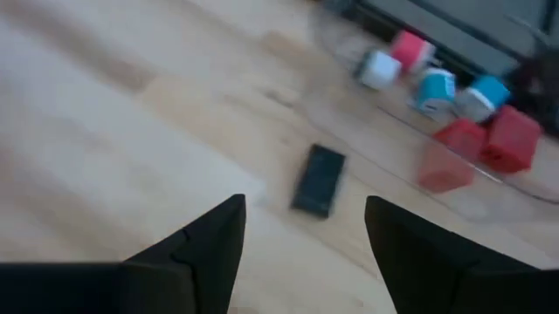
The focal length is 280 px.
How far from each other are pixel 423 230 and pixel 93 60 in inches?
12.59

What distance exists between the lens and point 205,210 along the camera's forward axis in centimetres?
24.6

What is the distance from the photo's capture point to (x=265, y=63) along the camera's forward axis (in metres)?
0.305

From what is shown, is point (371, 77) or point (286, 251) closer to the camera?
point (286, 251)

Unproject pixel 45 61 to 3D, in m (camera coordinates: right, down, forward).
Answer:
(-0.223, -0.093, 0.268)

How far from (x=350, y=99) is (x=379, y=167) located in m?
0.078

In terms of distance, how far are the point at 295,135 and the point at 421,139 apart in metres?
0.137

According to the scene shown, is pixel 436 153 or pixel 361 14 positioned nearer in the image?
pixel 436 153

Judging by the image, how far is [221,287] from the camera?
0.254 feet

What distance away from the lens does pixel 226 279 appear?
0.268ft

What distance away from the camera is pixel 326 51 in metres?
0.322

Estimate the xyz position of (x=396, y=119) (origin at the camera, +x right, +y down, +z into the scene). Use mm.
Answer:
(126, -43, 306)

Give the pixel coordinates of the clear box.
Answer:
(454, 166)

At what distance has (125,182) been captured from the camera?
0.243 meters

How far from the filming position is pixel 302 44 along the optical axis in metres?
0.321

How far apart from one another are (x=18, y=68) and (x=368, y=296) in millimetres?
379

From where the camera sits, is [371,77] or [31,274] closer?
[31,274]

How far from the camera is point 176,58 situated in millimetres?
291
